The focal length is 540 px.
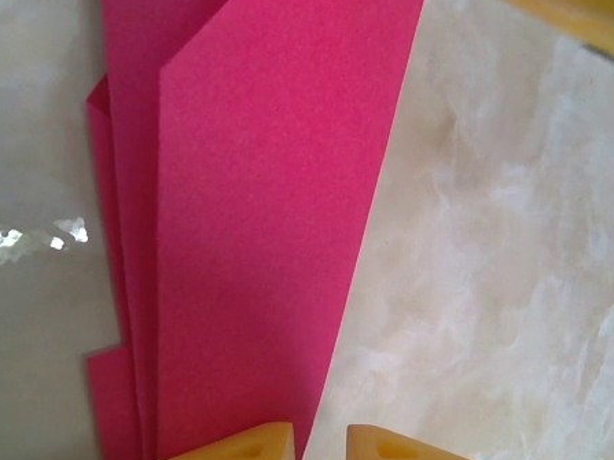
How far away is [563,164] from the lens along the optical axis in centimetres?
16.5

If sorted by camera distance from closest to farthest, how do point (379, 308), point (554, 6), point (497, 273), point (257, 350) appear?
point (554, 6)
point (257, 350)
point (379, 308)
point (497, 273)

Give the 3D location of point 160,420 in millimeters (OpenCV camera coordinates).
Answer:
(-22, 28, 78)

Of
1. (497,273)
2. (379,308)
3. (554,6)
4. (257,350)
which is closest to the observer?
(554,6)

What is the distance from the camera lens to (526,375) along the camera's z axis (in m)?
0.154

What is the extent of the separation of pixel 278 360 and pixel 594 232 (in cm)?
13.9

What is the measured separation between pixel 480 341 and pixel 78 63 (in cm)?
11.1

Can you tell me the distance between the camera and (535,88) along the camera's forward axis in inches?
6.00

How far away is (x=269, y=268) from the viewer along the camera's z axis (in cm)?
8.9

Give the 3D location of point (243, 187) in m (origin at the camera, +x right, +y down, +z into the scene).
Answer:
(-0.010, -0.007, 0.084)

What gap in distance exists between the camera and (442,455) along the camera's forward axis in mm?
75

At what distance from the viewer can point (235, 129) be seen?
8.2 cm

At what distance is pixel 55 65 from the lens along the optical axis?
70 mm

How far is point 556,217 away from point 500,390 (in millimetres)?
56

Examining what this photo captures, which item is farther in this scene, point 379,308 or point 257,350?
point 379,308

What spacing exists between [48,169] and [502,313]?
117 mm

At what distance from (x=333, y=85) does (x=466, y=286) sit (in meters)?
0.065

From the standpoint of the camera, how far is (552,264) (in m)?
0.162

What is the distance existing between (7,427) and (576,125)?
17.1 centimetres

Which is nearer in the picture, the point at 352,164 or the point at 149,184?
the point at 149,184

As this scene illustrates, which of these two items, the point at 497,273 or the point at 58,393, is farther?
the point at 497,273

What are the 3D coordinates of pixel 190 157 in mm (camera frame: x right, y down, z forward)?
(-17, -10, 78)

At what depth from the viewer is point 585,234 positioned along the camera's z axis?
17.7 centimetres
